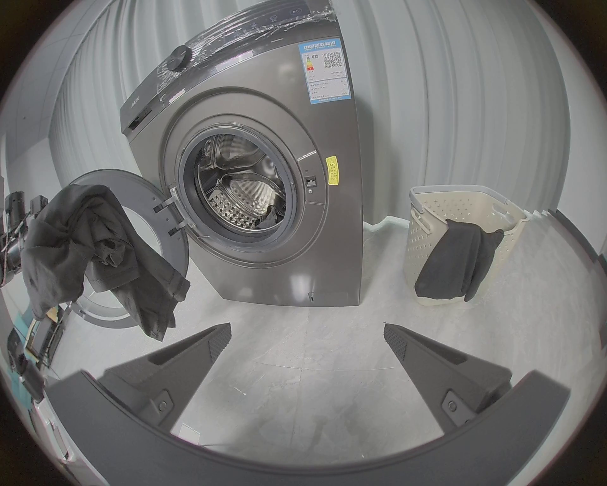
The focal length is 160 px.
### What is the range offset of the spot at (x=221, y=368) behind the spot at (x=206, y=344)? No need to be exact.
approx. 39 centimeters

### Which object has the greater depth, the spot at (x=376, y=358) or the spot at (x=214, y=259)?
the spot at (x=214, y=259)

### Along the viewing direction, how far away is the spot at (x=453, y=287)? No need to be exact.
approx. 34 centimeters

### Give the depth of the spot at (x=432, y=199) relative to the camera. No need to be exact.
approx. 49 centimeters

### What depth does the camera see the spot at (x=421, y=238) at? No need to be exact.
approx. 43 centimeters

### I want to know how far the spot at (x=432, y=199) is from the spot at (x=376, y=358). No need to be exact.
approx. 57 centimeters

